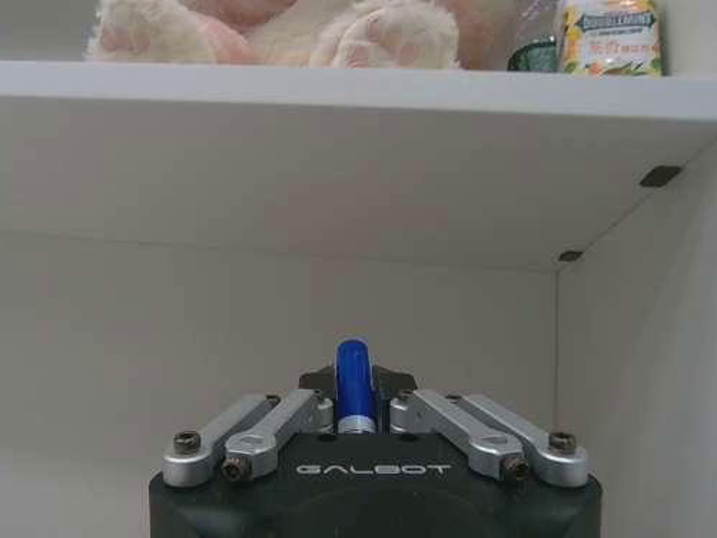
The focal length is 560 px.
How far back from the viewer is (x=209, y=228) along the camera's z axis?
0.400 metres

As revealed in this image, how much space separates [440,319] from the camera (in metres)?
0.436

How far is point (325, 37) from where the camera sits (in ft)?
0.862

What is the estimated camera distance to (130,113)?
0.240m

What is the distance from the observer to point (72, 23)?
20.74 inches

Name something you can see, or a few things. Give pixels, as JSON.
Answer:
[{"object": "blue-capped pen", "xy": [352, 385]}]

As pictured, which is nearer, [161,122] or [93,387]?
[161,122]

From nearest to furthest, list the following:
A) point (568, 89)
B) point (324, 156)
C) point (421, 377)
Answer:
point (568, 89) → point (324, 156) → point (421, 377)

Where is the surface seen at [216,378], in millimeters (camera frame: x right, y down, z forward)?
(-111, 86, 435)

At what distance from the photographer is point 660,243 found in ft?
0.866

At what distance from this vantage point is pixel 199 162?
287 mm

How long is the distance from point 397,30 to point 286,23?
0.140 m

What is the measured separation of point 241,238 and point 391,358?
0.146m

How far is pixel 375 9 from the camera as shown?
255mm

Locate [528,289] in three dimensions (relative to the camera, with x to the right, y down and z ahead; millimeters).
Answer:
(130, 16, 437)

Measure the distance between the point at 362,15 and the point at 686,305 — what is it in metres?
0.188

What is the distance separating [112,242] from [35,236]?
73mm

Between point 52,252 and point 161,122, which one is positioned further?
point 52,252
